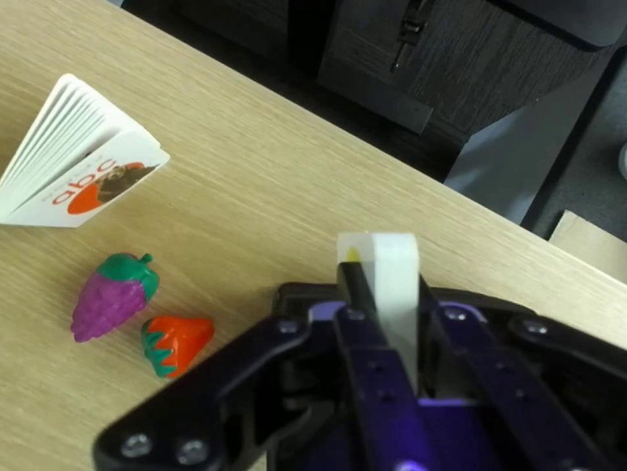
The purple toy fruit: how wide? Reply in plain English.
Width-wise, the purple toy fruit comes in at 41 mm.

Between the red toy strawberry at column 177, row 344 and the purple toy fruit at column 111, row 298, what's the distance? Reply in plain English.
The actual distance between the red toy strawberry and the purple toy fruit is close to 54 mm.

What's the z-distance of the red toy strawberry from the camera? Reply in plain English.
The depth at the red toy strawberry is 327 mm.

Looking at this picture, how long is the purple toy fruit? Reply in plain English.
Along its longest axis, the purple toy fruit measures 65 mm.

